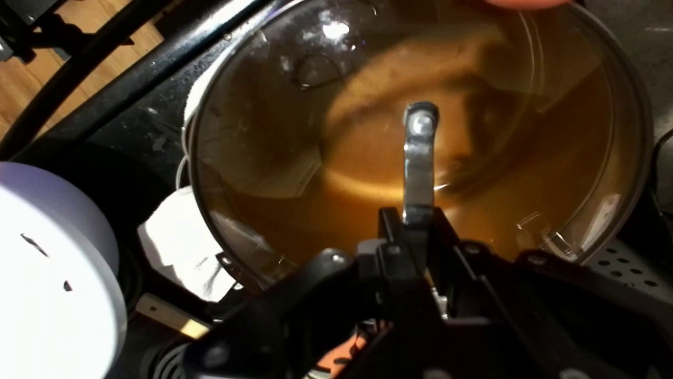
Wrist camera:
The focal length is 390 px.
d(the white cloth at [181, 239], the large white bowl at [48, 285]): 22 centimeters.
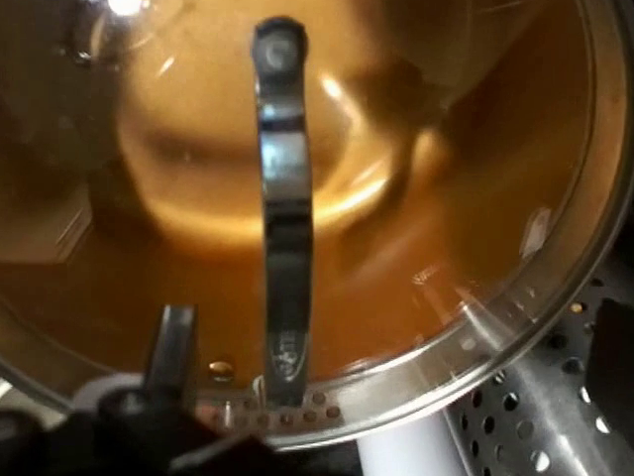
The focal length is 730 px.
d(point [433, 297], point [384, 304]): 2 centimeters.
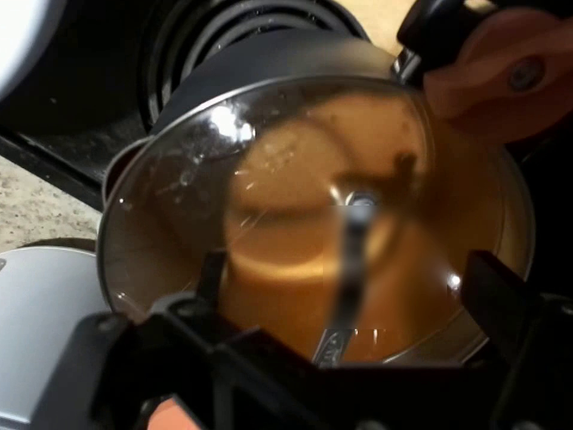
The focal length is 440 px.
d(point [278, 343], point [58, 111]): 31 centimeters.
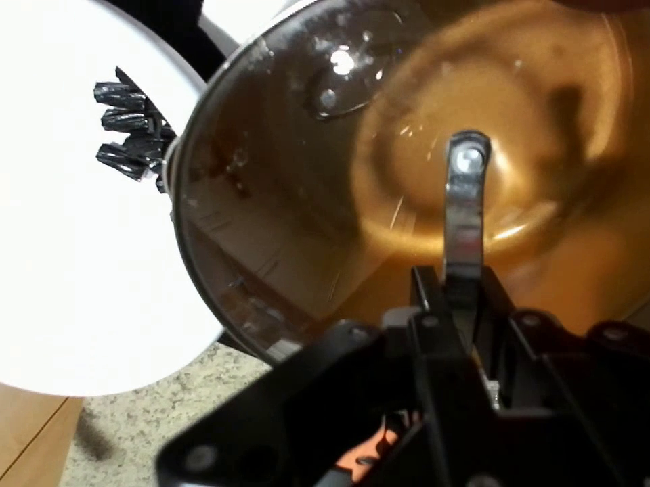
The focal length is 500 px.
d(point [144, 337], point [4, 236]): 14 centimeters.
